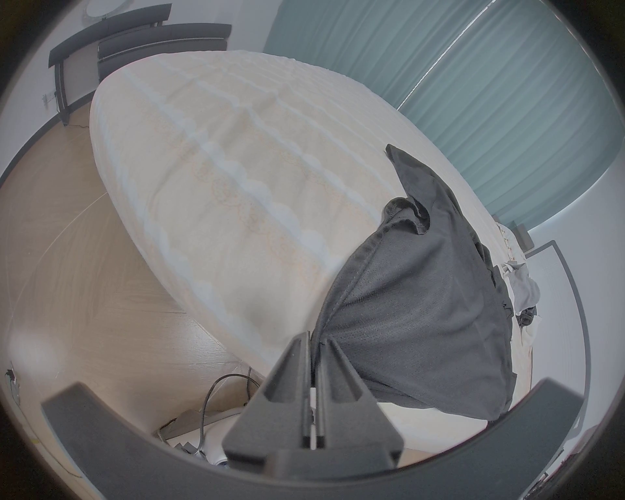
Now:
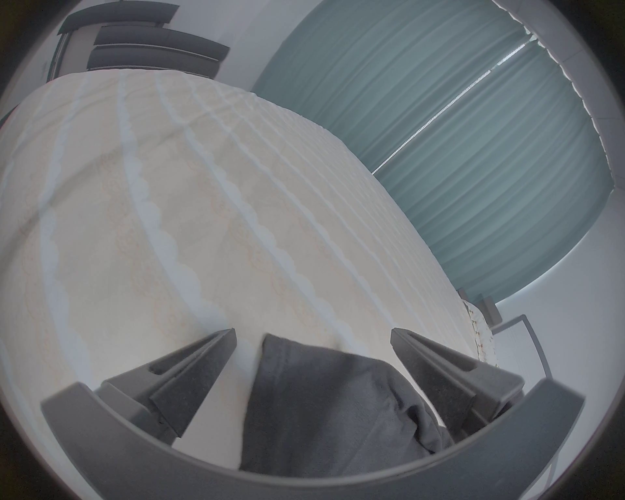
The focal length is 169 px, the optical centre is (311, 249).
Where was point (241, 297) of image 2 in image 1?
[363, 134]
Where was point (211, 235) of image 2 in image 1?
[344, 117]
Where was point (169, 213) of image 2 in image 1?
[327, 109]
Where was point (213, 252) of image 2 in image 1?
[348, 121]
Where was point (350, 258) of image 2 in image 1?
[395, 141]
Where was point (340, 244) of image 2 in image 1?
[388, 134]
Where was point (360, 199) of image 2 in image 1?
[392, 121]
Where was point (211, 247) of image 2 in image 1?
[346, 120]
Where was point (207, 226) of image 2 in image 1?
[341, 115]
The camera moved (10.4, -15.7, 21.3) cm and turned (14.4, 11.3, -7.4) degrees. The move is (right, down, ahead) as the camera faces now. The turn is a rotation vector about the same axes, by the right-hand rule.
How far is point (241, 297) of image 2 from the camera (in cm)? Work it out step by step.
In image 1: (363, 134)
Lens distortion: too large to triangulate
Estimated depth ≈ 10.6 cm
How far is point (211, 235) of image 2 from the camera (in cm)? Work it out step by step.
In image 1: (344, 117)
Lens distortion: too large to triangulate
Estimated depth ≈ 11.4 cm
